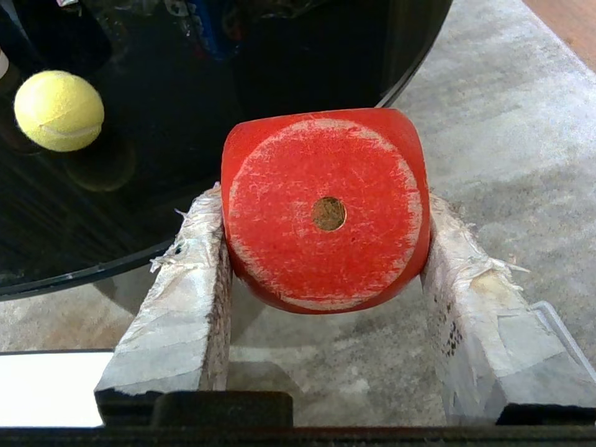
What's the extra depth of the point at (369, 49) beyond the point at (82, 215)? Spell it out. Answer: Sixty-two millimetres.
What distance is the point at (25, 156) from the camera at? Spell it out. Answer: Three hundred fifty-eight millimetres.
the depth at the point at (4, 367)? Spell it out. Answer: Four hundred thirty-nine millimetres.
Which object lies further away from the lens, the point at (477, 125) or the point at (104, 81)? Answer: The point at (477, 125).
